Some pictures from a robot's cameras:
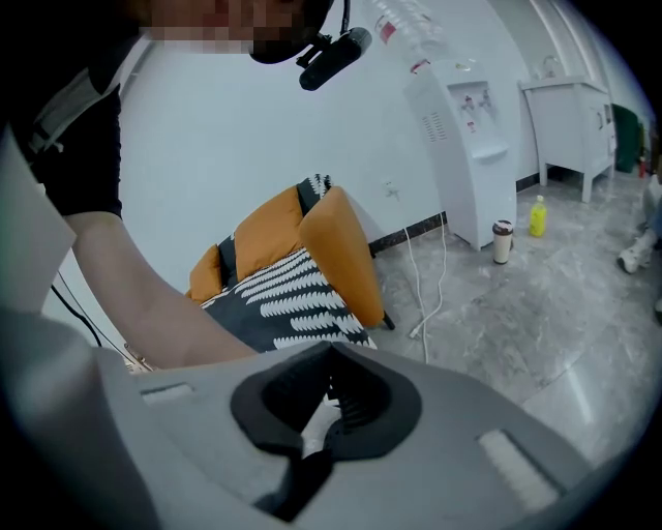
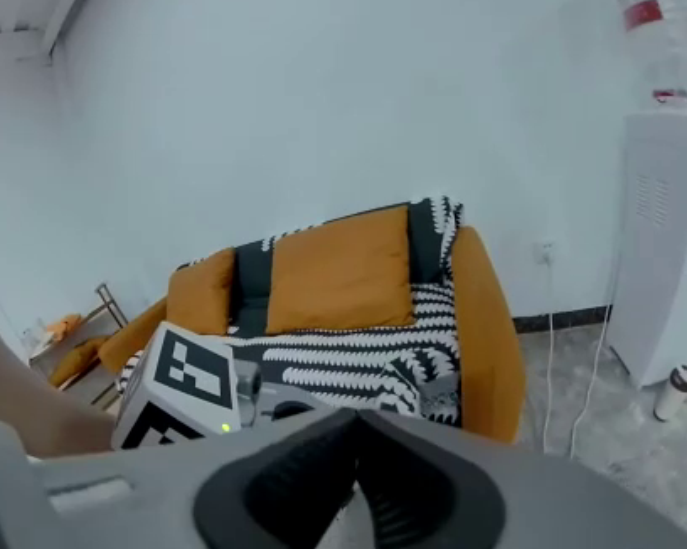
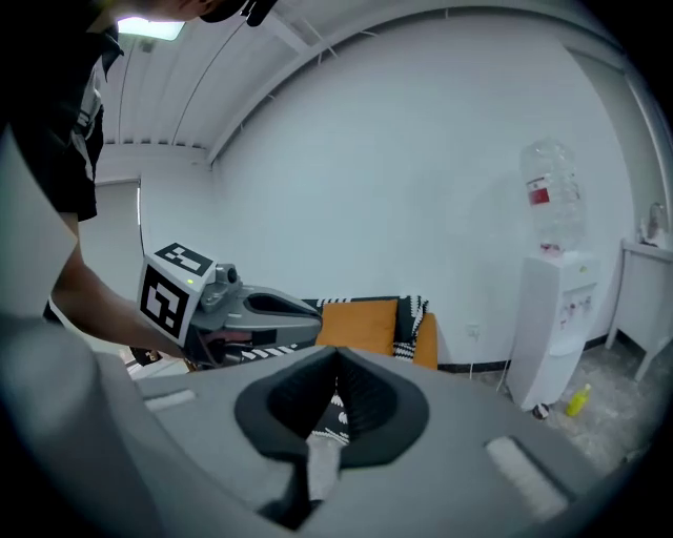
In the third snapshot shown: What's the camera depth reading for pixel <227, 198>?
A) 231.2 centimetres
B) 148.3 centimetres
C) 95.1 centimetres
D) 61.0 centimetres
B
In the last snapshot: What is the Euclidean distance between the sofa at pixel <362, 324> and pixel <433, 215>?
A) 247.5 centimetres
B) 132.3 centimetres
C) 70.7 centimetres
C
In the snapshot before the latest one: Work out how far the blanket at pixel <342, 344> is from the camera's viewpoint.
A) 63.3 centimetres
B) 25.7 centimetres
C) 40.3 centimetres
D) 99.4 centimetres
A
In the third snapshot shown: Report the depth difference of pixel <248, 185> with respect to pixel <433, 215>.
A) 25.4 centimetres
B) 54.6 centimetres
B
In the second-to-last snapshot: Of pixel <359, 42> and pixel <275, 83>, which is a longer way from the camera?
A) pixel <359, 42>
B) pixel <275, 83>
B
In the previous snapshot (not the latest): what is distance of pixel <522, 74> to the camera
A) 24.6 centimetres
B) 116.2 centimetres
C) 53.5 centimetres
C
